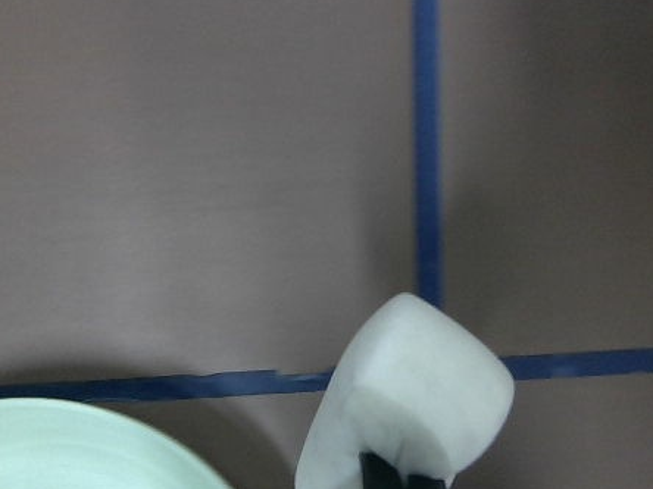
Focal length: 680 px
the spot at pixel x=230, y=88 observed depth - 26.8 cm
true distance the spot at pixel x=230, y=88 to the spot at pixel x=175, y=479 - 15.8 cm
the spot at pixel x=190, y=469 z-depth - 26.4 cm
